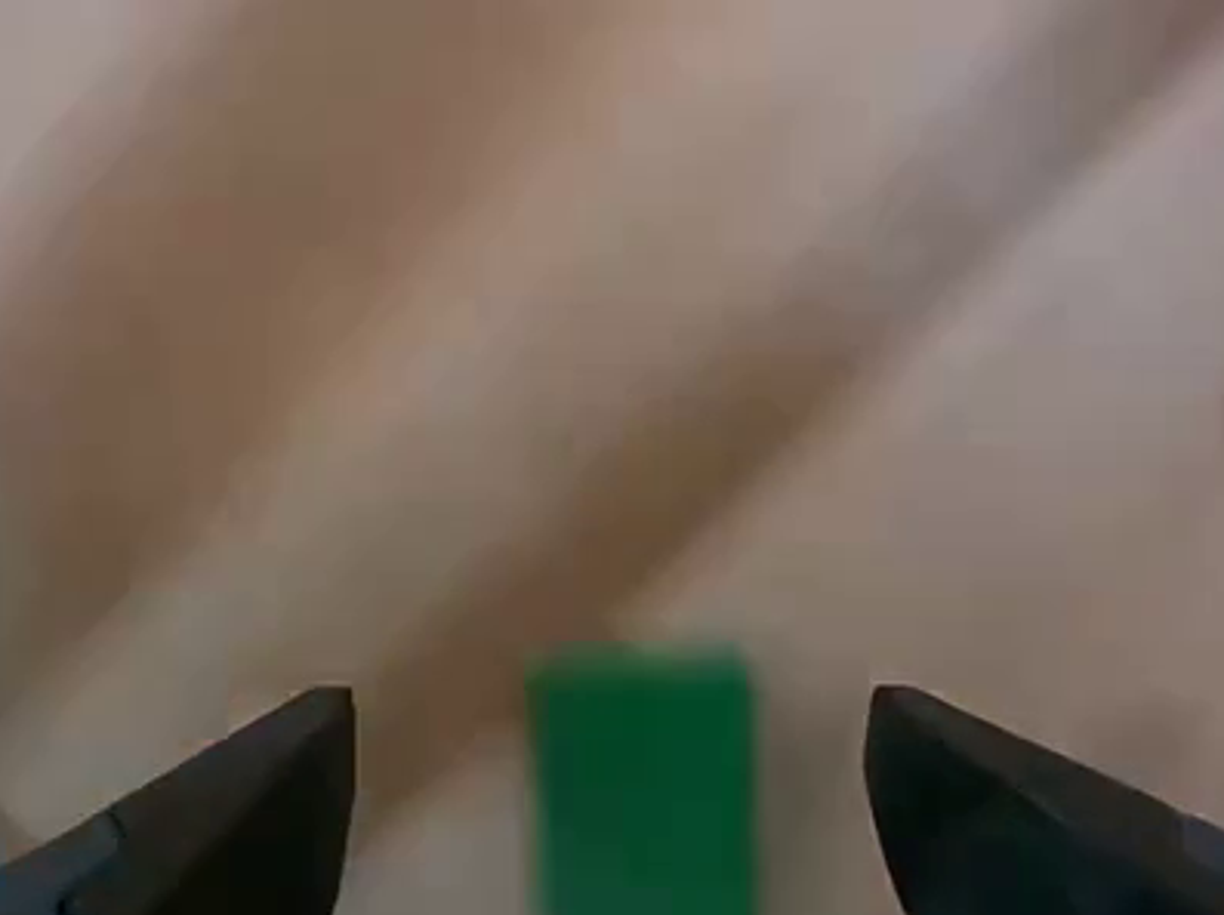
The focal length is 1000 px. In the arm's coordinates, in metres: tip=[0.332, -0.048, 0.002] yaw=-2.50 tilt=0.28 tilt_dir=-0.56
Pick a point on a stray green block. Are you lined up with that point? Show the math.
Stray green block: pixel (636, 710)
Spot straight below the gripper: (626, 701)
Error right in the picture ≈ 0.002 m
Error up in the picture ≈ -0.001 m
Picture right, in the arm's axes = (cos(yaw), sin(yaw)) = (cos(-2.50), sin(-2.50)) = (-0.801, -0.598)
Picture up, in the arm's axes = (-sin(yaw), cos(yaw)) = (0.598, -0.801)
Move = error right * picture right + error up * picture up = 0.002 * (-0.801, -0.598) + (-0.001) * (0.598, -0.801) = (-0.002, 0.000) m
New position = tip + move = (0.332, -0.048) + (-0.002, 0.000) = (0.330, -0.048) m
Length of the move = sqrt((-0.002)^2 + 0.000^2) = 0.002 m
Lined up (within 0.02 m)? 0.002 < 0.02, so yes
